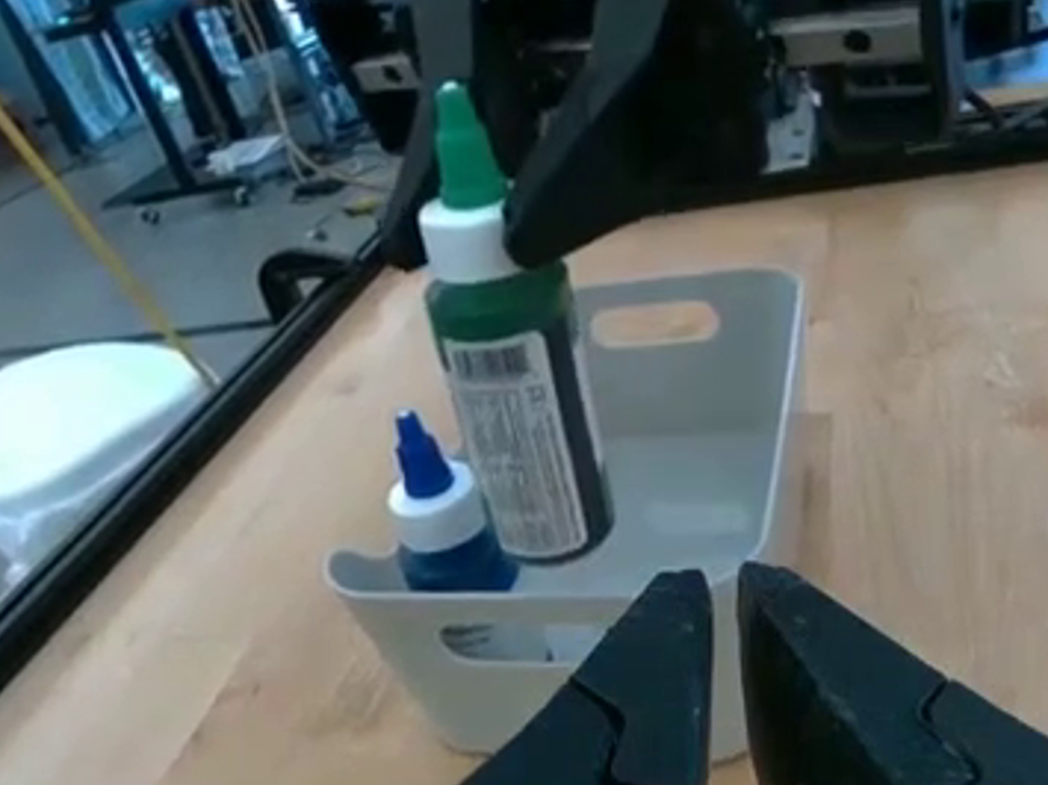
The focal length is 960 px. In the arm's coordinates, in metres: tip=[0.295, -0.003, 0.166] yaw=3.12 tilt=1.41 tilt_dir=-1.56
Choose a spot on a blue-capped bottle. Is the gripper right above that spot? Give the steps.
Blue-capped bottle: at (444, 509)
Spot straight below the gripper: below the image
Offset right in the image ≈ -0.078 m
Offset up in the image ≈ 0.144 m
Image right, in the arm's axes = (cos(yaw), sin(yaw)) = (cos(3.12), sin(3.12)) = (-1.000, 0.022)
Image up, in the arm's axes = (-sin(yaw), cos(yaw)) = (-0.022, -1.000)
Move = offset right * image right + offset up * image up = -0.078 * (-1.000, 0.022) + 0.144 * (-0.022, -1.000) = (0.075, -0.146) m
New position = tip + move = (0.295, -0.003) + (0.075, -0.146) = (0.370, -0.149) m
Distance to move = sqrt(0.075^2 + (-0.146)^2) = 0.164 m
Lined up (within 0.02 m)? 0.164 >= 0.02, so no
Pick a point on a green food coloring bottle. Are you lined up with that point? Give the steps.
Green food coloring bottle: at (515, 385)
Spot straight below the gripper: below the image
Offset right in the image ≈ -0.041 m
Offset up in the image ≈ 0.113 m
Image right, in the arm's axes = (cos(yaw), sin(yaw)) = (cos(3.12), sin(3.12)) = (-1.000, 0.022)
Image up, in the arm's axes = (-sin(yaw), cos(yaw)) = (-0.022, -1.000)
Move = offset right * image right + offset up * image up = -0.041 * (-1.000, 0.022) + 0.113 * (-0.022, -1.000) = (0.039, -0.114) m
New position = tip + move = (0.295, -0.003) + (0.039, -0.114) = (0.334, -0.117) m
Distance to move = sqrt(0.039^2 + (-0.114)^2) = 0.120 m
Lined up (within 0.02 m)? 0.120 >= 0.02, so no
